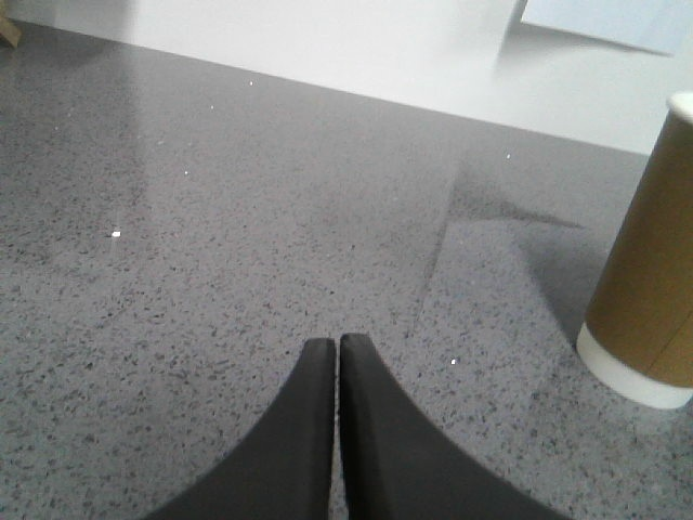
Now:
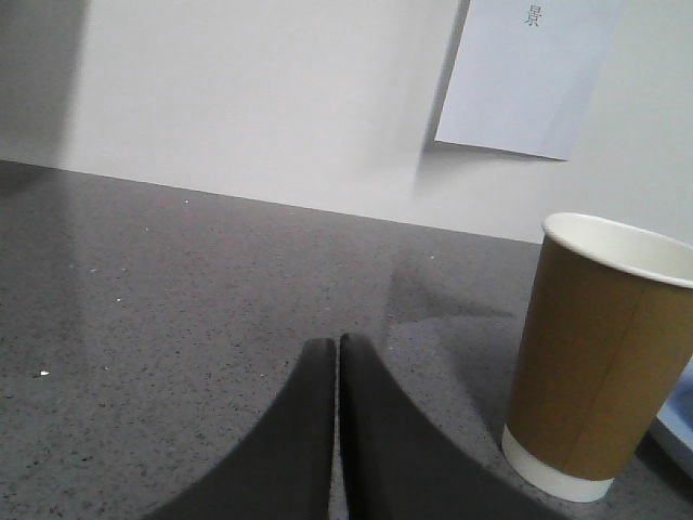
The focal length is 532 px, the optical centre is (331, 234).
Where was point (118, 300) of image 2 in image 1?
[186, 173]
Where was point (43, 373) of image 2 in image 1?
[115, 233]
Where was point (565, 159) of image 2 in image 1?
[672, 54]
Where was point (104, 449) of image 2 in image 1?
[175, 308]
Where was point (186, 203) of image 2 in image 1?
[251, 85]
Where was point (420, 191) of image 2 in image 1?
[501, 85]
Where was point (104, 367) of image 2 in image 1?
[173, 234]
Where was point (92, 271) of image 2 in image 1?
[160, 143]
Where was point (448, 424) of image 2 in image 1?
[520, 320]
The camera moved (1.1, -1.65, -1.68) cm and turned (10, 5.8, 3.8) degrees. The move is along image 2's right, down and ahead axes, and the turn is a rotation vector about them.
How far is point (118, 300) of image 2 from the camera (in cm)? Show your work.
Same point in image 1: (186, 173)
Lens distortion: small
With the camera's turn undone = (186, 173) rotated by (-10, -5.8, -3.8) degrees = (126, 278)
Disparity in y = 278 - 300 = -22 px
Pixels from centre = 278 - 234 = 44 px
Depth = (focal length * move down - pixels from centre * move ahead) / disparity = (532 * (-1.65) - 44 * (-1.68)) / (-22) = (-877.8 - (-73.92)) / (-22) = -803.88 / (-22) = 36.5 cm
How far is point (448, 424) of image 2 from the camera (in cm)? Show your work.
Same point in image 1: (520, 320)
Lens distortion: small
With the camera's turn undone = (520, 320) rotated by (-10, -5.8, -3.8) degrees = (476, 403)
Disparity in x = 476 - 448 = 28 px
Pixels from centre = 476 - 331 = 145 px
Depth = (focal length * move right - pixels from centre * move ahead) / disparity = (532 * 1.1 - 145 * (-1.68)) / 28 = (585.2 - (-243.6)) / 28 = 828.8 / 28 = 29.6 cm
